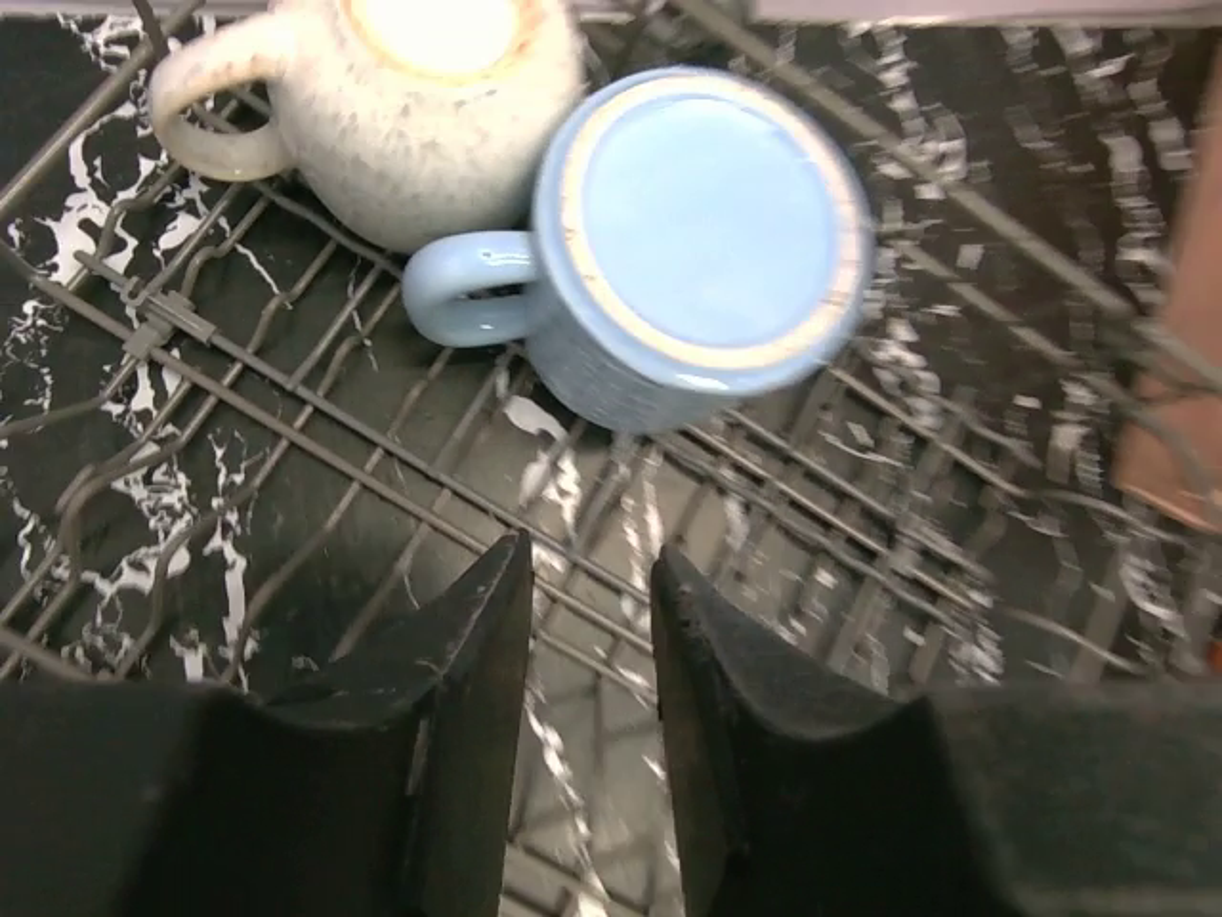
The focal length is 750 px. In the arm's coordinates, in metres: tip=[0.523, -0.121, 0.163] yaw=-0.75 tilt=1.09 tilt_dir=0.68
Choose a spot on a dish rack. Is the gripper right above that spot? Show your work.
Dish rack: at (909, 511)
Where the gripper would land: (501, 584)
Offset right in the image ≈ 0.173 m
Offset up in the image ≈ 0.033 m
Image right, in the arm's axes = (cos(yaw), sin(yaw)) = (cos(-0.75), sin(-0.75)) = (0.732, -0.682)
Image up, in the arm's axes = (-sin(yaw), cos(yaw)) = (0.682, 0.732)
Move = offset right * image right + offset up * image up = 0.173 * (0.732, -0.682) + 0.033 * (0.682, 0.732) = (0.149, -0.094) m
Goal = tip + move = (0.523, -0.121) + (0.149, -0.094) = (0.672, -0.215) m
Distance to move = sqrt(0.149^2 + (-0.094)^2) = 0.176 m
Lined up (within 0.02 m)? 0.176 >= 0.02, so no
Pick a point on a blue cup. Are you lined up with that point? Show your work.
Blue cup: at (694, 262)
Where the gripper would land: (501, 584)
Offset right in the image ≈ 0.039 m
Offset up in the image ≈ 0.086 m
Image right, in the arm's axes = (cos(yaw), sin(yaw)) = (cos(-0.75), sin(-0.75)) = (0.732, -0.682)
Image up, in the arm's axes = (-sin(yaw), cos(yaw)) = (0.682, 0.732)
Move = offset right * image right + offset up * image up = 0.039 * (0.732, -0.682) + 0.086 * (0.682, 0.732) = (0.087, 0.036) m
Goal = tip + move = (0.523, -0.121) + (0.087, 0.036) = (0.610, -0.085) m
Distance to move = sqrt(0.087^2 + 0.036^2) = 0.094 m
Lined up (within 0.02 m)? 0.094 >= 0.02, so no
